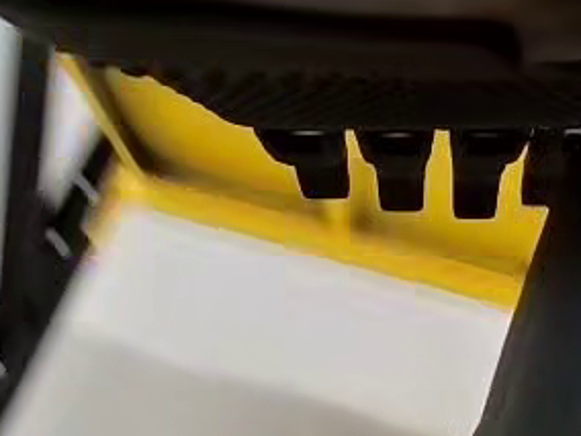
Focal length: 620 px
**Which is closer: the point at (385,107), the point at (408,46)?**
the point at (408,46)

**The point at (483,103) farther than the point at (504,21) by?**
about 0.8 inches

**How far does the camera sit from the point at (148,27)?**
about 2.5 inches

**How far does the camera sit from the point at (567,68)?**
about 2.2 inches

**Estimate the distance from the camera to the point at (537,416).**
about 2.2 inches

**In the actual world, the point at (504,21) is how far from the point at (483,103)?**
about 0.9 inches

